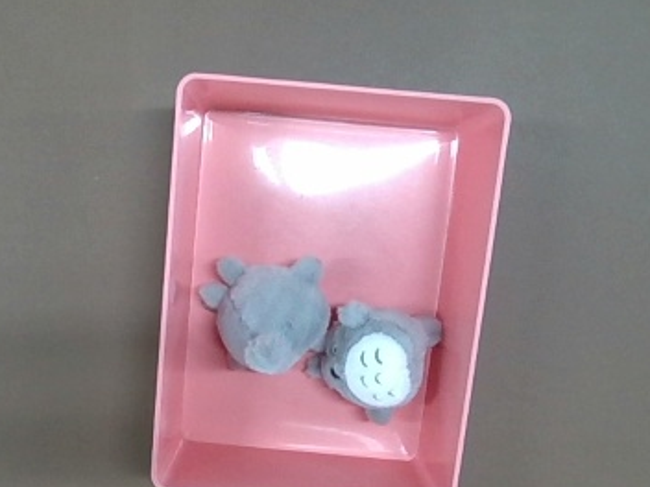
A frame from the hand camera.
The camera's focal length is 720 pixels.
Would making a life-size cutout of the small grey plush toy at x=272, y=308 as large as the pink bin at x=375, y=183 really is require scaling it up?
Yes.
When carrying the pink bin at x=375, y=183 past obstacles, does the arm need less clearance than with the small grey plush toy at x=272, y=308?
No.
